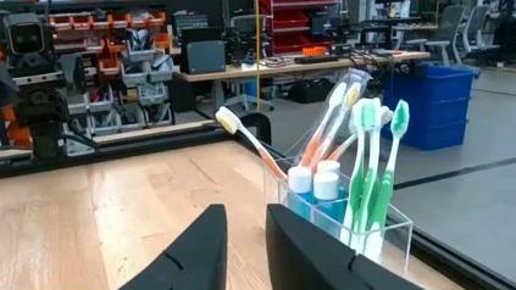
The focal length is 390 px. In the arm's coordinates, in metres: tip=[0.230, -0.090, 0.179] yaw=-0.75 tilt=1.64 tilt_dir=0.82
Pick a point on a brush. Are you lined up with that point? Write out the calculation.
Brush: at (227, 118)
Spot straight below the gripper: below the picture
Gap right in the picture ≈ 0.010 m
Gap up in the picture ≈ 0.352 m
Picture right, in the arm's axes = (cos(yaw), sin(yaw)) = (cos(-0.75), sin(-0.75)) = (0.732, -0.682)
Picture up, in the arm's axes = (-sin(yaw), cos(yaw)) = (0.682, 0.732)
Move = gap right · picture right + gap up · picture up = 0.010 · (0.732, -0.682) + 0.352 · (0.682, 0.732) = (0.247, 0.251) m
Target = tip + move = (0.230, -0.090) + (0.247, 0.251) = (0.477, 0.161) m
Length of the move = √(0.247² + 0.251²) = 0.352 m
Lined up (within 0.02 m)? 0.352 ≥ 0.02, so no
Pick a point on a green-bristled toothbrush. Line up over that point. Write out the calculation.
Green-bristled toothbrush: at (401, 118)
Spot straight below the gripper: below the picture
Gap right in the picture ≈ 0.169 m
Gap up in the picture ≈ 0.260 m
Picture right, in the arm's axes = (cos(yaw), sin(yaw)) = (cos(-0.75), sin(-0.75)) = (0.732, -0.682)
Picture up, in the arm's axes = (-sin(yaw), cos(yaw)) = (0.682, 0.732)
Move = gap right · picture right + gap up · picture up = 0.169 · (0.732, -0.682) + 0.260 · (0.682, 0.732) = (0.301, 0.075) m
Target = tip + move = (0.230, -0.090) + (0.301, 0.075) = (0.531, -0.015) m
Length of the move = √(0.301² + 0.075²) = 0.310 m
Lined up before moving (within 0.02 m)? 0.310 ≥ 0.02, so no
